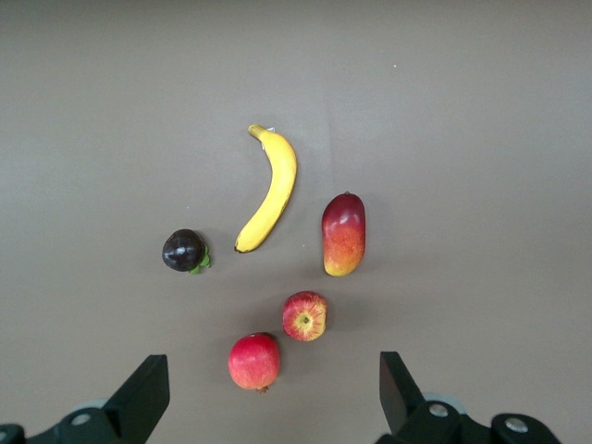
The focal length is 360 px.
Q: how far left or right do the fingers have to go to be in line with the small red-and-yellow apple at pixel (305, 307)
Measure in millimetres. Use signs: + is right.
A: 19
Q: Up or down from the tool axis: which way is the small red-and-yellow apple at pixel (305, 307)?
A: down
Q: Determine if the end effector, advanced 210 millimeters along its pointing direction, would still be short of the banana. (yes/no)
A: yes
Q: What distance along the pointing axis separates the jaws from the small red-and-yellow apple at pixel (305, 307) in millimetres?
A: 339
